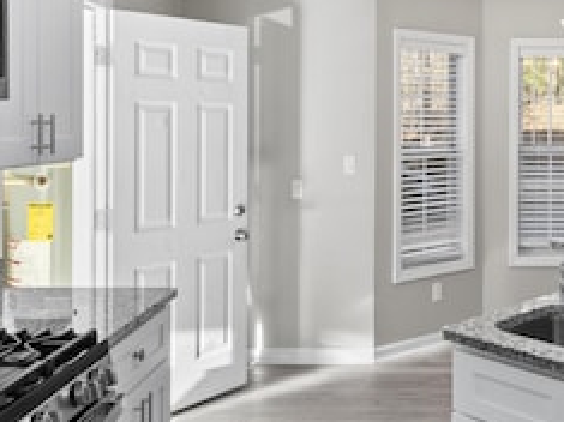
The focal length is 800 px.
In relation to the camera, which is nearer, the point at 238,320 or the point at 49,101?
the point at 49,101

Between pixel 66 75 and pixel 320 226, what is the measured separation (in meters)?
2.52

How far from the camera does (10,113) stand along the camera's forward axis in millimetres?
2555

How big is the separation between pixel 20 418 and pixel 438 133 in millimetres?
4001

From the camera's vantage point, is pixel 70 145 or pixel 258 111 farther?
pixel 258 111

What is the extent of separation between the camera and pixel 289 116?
508 cm

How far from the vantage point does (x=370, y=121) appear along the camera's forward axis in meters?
5.00

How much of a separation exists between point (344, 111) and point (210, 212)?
3.65ft

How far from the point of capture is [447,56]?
5414 millimetres

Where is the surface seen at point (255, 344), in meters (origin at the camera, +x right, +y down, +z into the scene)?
(-0.14, 0.82, 5.25)

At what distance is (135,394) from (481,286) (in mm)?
3577

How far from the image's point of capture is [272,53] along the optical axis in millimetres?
5043

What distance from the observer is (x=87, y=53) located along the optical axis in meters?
3.92

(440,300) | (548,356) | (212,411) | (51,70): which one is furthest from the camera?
(440,300)

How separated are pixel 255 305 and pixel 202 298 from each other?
0.76 meters

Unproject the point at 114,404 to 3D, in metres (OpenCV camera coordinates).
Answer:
(-0.43, 0.51, 2.35)

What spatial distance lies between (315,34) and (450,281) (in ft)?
6.40

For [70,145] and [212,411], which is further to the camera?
[212,411]

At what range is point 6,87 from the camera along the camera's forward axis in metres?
2.30

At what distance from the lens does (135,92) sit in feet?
13.4

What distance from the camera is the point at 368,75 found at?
4962 mm

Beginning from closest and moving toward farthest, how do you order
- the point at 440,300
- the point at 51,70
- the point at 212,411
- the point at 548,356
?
the point at 548,356
the point at 51,70
the point at 212,411
the point at 440,300

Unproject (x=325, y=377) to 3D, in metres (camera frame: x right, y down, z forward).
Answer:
(0.28, 0.97, 4.91)
